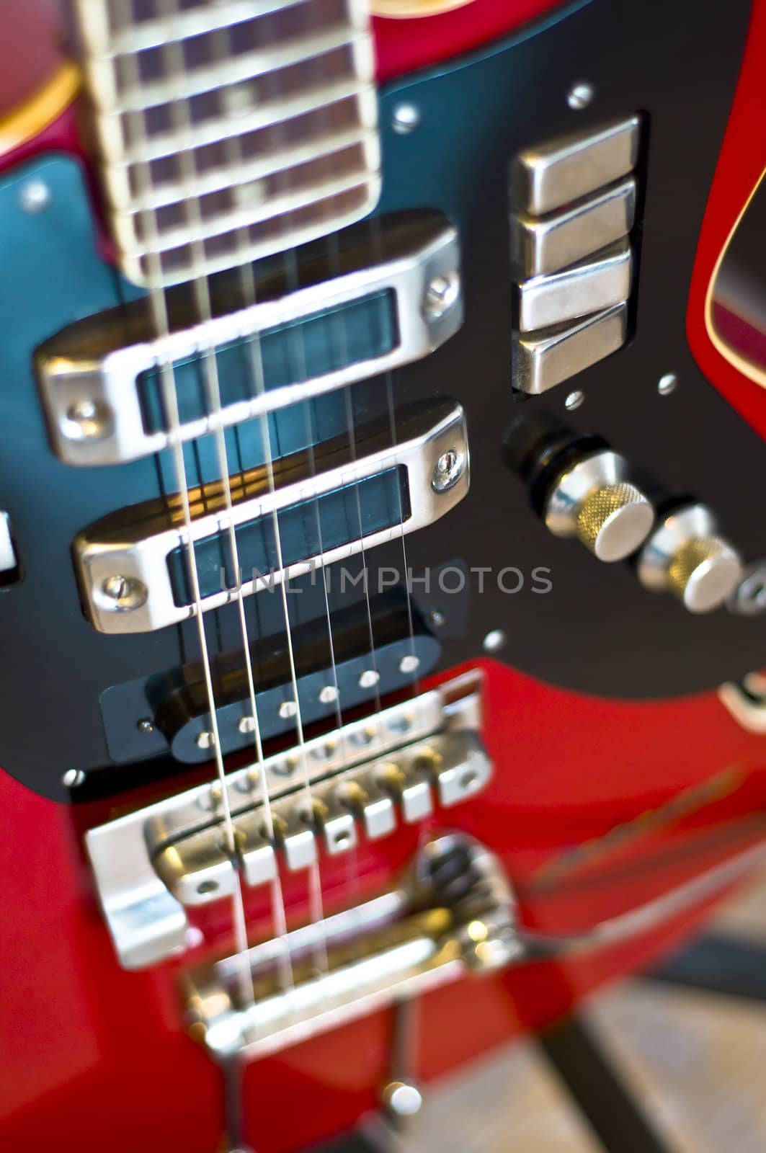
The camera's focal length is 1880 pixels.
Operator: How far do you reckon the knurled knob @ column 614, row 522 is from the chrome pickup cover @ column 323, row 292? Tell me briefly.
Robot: About 96 millimetres, straight-line.
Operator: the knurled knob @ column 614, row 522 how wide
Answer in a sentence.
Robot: It's about 16 millimetres across.
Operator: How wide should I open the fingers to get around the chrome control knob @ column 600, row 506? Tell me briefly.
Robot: Somewhere near 20 millimetres.
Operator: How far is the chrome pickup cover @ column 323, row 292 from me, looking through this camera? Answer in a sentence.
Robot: The chrome pickup cover @ column 323, row 292 sits about 350 millimetres away.
